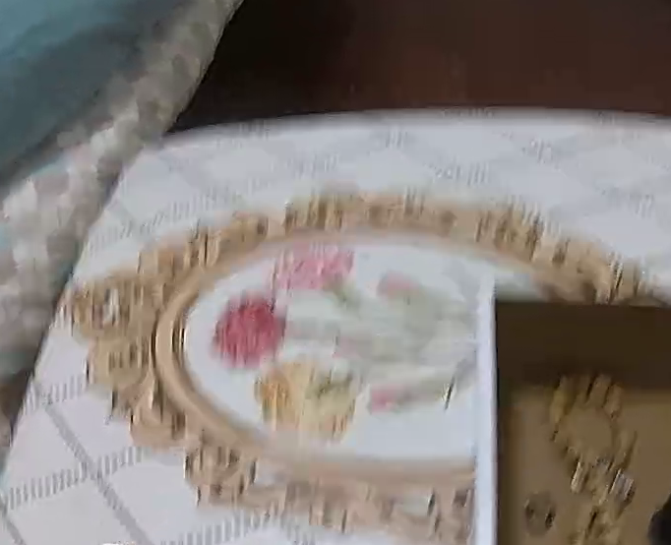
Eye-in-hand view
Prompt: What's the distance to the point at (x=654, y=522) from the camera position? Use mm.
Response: 218 millimetres

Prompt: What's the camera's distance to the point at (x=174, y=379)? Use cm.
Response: 31.7 centimetres

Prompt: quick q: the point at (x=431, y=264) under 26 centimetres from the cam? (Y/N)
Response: N

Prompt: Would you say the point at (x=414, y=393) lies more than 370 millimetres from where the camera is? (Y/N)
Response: N

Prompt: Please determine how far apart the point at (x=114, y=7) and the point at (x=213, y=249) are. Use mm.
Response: 288 millimetres

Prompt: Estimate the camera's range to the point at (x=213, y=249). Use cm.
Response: 37.9 centimetres

